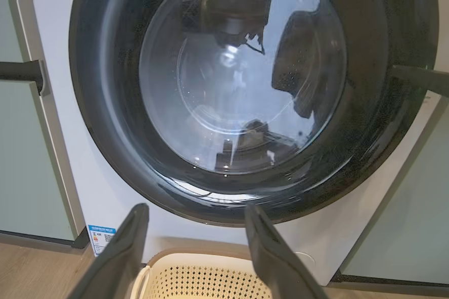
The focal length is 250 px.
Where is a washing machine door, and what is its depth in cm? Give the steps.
Location: (102, 116)
Opposite edges: (81, 113), (415, 113)
Span in pixels = 415 − 81 = 334 px
Real span ≈ 48.0 cm
Depth = focal length × real span / span in pixels = 250 × 48.0 / 334 = 35.9 cm
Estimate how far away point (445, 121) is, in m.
0.36
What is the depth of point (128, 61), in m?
0.37
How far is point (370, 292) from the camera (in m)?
0.64
